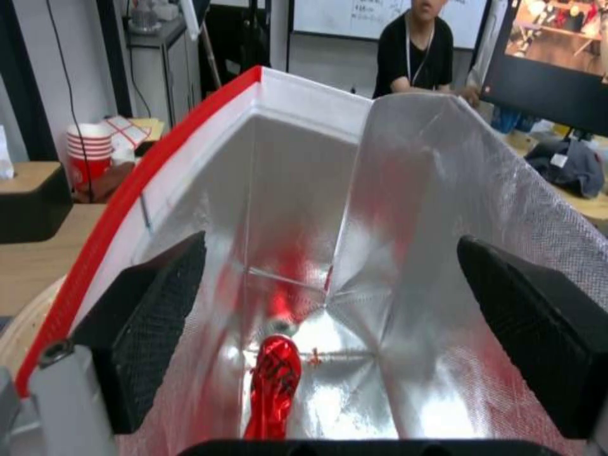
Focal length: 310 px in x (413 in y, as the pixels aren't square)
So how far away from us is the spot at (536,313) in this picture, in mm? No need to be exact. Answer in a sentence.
In this image, the depth of the spot at (536,313) is roughly 83 millimeters.
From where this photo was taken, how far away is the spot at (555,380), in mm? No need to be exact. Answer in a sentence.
The distance from the camera to the spot at (555,380) is 78 millimeters.
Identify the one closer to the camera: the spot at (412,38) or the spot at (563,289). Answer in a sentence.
Between the spot at (412,38) and the spot at (563,289), the lens is nearest to the spot at (563,289).
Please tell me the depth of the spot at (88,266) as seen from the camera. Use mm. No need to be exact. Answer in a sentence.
The distance from the camera to the spot at (88,266) is 118 millimeters.
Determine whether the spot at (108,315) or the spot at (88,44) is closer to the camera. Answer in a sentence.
Comparing how far the spot at (108,315) and the spot at (88,44) are from the camera, the nearer is the spot at (108,315).
